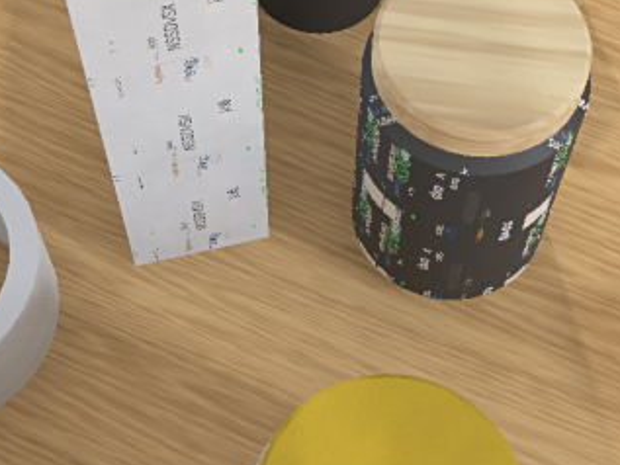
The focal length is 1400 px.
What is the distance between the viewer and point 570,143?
0.460 m

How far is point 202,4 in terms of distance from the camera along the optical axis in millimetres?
406

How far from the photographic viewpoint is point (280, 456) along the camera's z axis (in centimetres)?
41.7

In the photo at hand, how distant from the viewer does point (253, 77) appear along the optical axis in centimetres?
44.8

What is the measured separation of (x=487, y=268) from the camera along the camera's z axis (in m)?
0.520

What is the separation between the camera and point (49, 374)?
536 mm

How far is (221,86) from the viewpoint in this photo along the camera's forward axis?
1.473 feet

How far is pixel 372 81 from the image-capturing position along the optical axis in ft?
1.506

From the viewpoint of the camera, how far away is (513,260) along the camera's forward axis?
525 mm
